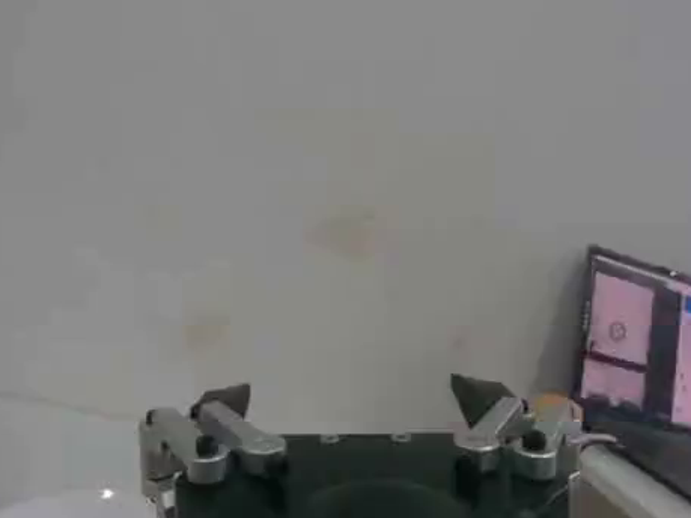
the spot at pixel (8, 92) or the spot at pixel (494, 154) in front	The spot at pixel (8, 92)
the spot at pixel (68, 297) distance from lens	60.0 centimeters
the spot at pixel (73, 167) → the spot at pixel (494, 154) length	54.7 centimeters
the spot at pixel (73, 167) observed depth	58.5 centimeters
the spot at pixel (301, 241) observed depth	64.8 centimeters
